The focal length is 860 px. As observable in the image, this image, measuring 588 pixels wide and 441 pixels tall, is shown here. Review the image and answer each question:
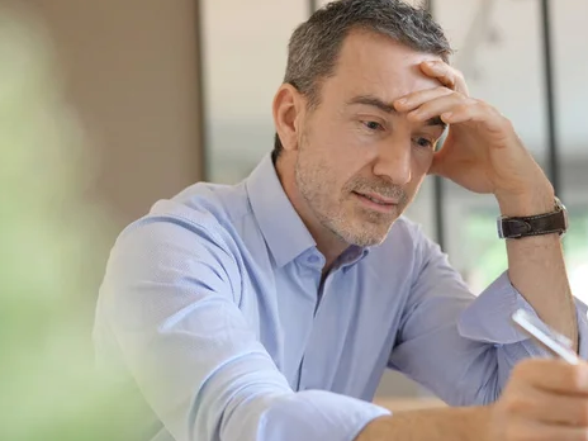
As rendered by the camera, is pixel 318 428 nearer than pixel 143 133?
Yes

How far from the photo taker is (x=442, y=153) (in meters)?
1.58

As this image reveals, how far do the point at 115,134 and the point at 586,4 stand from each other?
6.49ft

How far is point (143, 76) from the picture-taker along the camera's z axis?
3.50m

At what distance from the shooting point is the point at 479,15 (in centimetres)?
349

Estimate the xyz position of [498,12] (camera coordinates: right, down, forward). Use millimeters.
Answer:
(832, -847, 3488)

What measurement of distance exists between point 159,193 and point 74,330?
3.25 m

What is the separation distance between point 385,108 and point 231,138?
2.21 metres

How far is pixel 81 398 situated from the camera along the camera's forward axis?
9.5 inches

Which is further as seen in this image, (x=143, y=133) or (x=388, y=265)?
(x=143, y=133)

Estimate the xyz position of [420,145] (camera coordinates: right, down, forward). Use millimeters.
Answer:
(198, -118, 1346)

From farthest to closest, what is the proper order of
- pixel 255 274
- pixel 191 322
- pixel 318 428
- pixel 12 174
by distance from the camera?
pixel 255 274 → pixel 191 322 → pixel 318 428 → pixel 12 174

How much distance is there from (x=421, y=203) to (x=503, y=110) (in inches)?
20.1

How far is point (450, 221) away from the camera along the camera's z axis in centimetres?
332

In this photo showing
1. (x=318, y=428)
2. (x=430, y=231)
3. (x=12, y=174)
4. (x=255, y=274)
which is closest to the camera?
(x=12, y=174)

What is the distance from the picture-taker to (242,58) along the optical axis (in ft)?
11.5

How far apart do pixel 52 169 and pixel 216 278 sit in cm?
82

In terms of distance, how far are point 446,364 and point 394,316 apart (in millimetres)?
115

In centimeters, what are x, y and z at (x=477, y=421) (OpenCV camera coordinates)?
(12, 14, 58)

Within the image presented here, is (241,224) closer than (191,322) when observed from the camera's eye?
No

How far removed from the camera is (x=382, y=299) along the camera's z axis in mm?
1401

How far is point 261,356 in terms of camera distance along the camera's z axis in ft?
2.71

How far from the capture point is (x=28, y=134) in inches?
9.1
